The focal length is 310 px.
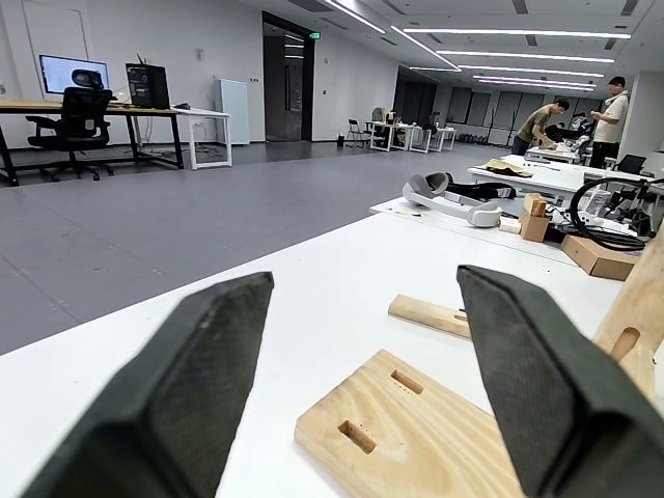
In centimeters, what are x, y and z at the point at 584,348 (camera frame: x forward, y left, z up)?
(5.8, -4.3, -1.5)

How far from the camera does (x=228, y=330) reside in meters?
0.072

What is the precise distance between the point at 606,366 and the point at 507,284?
0.079 feet

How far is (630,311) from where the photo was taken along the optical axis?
0.306 meters

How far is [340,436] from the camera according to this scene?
25.8 cm

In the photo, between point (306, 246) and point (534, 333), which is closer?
point (534, 333)

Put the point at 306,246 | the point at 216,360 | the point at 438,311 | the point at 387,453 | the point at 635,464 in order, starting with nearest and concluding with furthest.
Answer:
the point at 635,464, the point at 216,360, the point at 387,453, the point at 438,311, the point at 306,246

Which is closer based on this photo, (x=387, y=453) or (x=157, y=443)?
(x=157, y=443)

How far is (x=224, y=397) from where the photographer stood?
0.227 feet

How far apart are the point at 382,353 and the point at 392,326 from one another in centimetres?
10.4

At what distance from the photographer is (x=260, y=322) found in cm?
9.3

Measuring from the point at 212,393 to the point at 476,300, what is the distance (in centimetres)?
6.8

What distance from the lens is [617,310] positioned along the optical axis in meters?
0.316

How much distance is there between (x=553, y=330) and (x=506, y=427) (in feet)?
0.090

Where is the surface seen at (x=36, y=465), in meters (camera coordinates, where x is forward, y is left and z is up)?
(0.258, 0.264, -0.168)

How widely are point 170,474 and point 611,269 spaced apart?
33.20 inches

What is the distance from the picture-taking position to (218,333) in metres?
0.067

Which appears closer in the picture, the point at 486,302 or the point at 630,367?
the point at 486,302

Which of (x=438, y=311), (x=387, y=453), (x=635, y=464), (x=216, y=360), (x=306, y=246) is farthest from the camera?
(x=306, y=246)

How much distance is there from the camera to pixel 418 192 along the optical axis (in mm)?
999

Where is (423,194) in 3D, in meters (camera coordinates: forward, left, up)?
(0.996, -0.233, 0.225)

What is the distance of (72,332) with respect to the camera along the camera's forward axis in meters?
0.379

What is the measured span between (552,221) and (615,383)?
3.192ft
